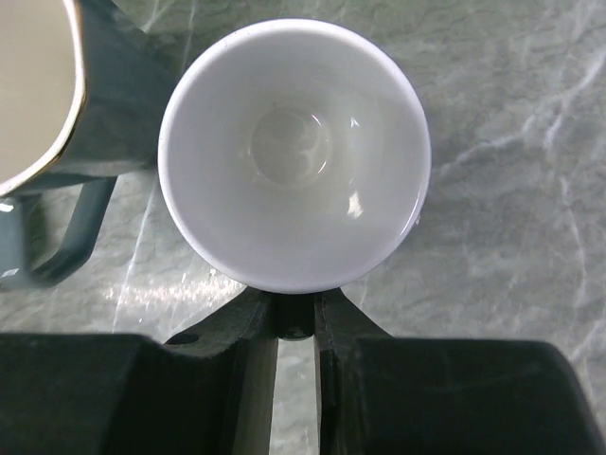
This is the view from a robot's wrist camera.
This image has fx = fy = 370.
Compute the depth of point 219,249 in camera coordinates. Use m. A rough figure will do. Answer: 0.10 meters
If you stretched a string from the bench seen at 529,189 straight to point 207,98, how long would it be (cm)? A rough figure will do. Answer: 20 centimeters
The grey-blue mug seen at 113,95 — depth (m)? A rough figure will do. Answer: 0.12 meters
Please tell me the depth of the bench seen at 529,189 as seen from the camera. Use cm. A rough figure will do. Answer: 22 centimeters
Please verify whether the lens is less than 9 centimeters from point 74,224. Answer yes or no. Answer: no
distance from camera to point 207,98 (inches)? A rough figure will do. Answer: 4 inches
